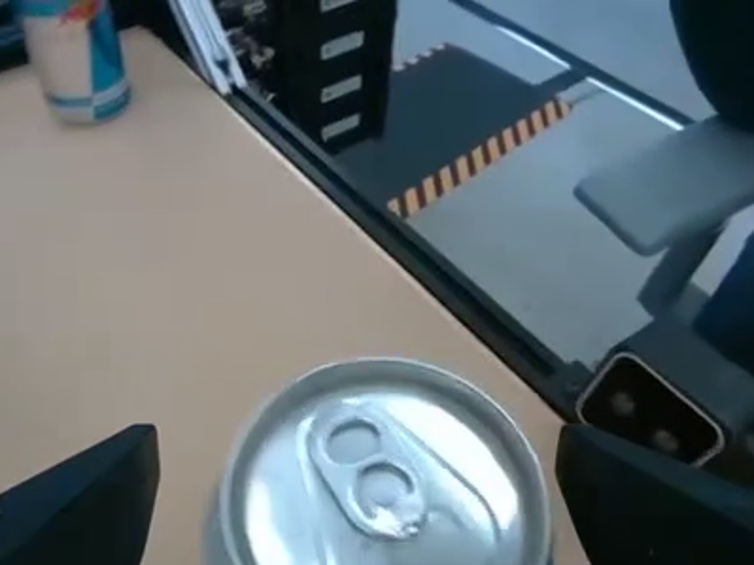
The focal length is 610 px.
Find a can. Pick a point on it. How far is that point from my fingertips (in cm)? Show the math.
Where the fingertips would meet: at (358, 454), depth ≈ 11.0 cm
Can: at (72, 38), depth ≈ 34.1 cm
Forward = object depth − fingertip depth = 34.1 − 11.0 = 23.1 cm
Right of the fingertips ≈ -13.9 cm
Down from the fingertips ≈ -19.2 cm
Distance = √(forward² + right² + down²) = √(23.1² + (-13.9)² + (-19.2)²) = 33.1 cm
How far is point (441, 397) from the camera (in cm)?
10.3
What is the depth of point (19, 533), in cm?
6.6
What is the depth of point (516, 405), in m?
0.259
